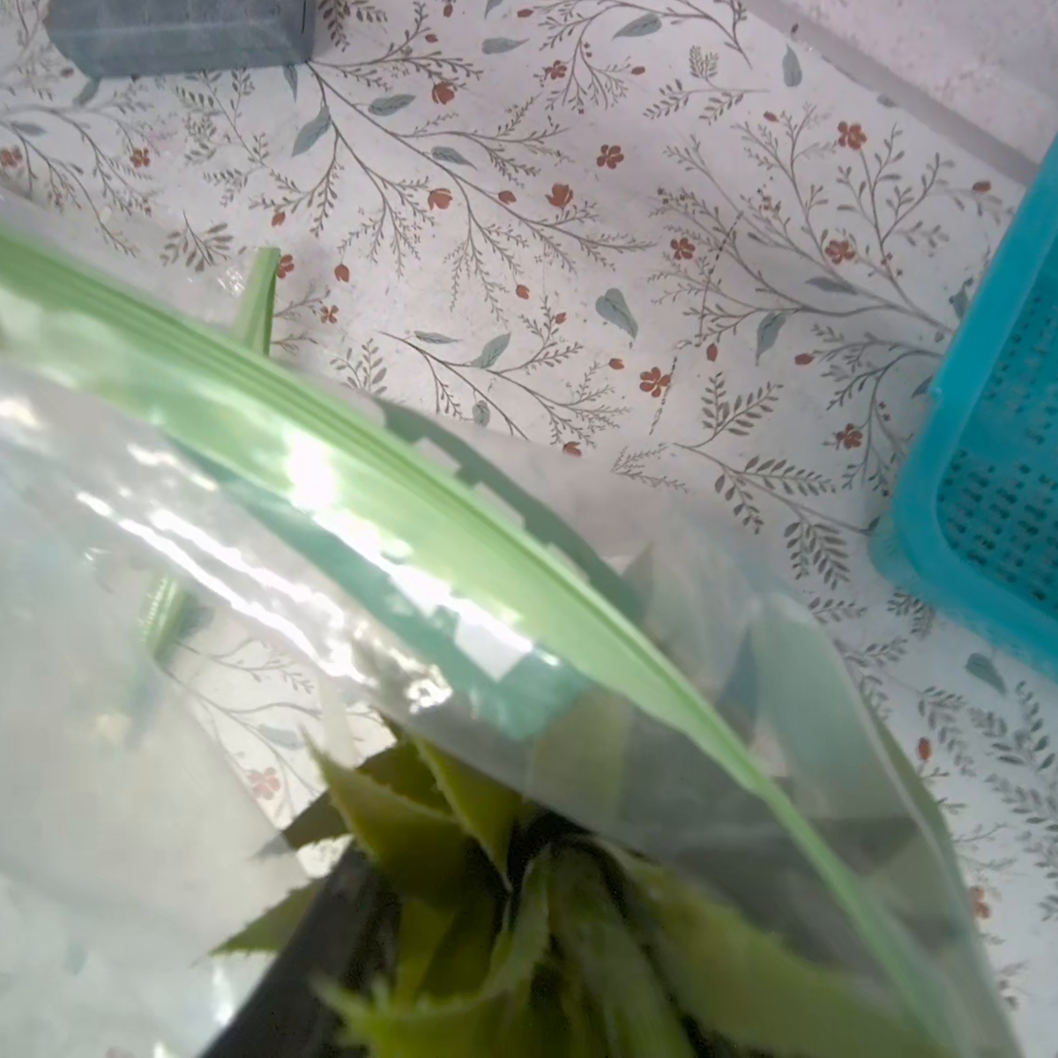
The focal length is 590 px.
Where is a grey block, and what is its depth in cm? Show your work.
Location: (118, 38)
Endpoints: (50, 38), (311, 38)
Apparent size = 311 - 50 = 261 px
Physical size: about 16.4 cm
Depth = focal length * physical size / apparent size = 590 * 16.4 / 261 = 37.1 cm
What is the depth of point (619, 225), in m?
0.362
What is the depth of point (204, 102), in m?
0.397
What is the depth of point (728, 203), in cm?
36.1
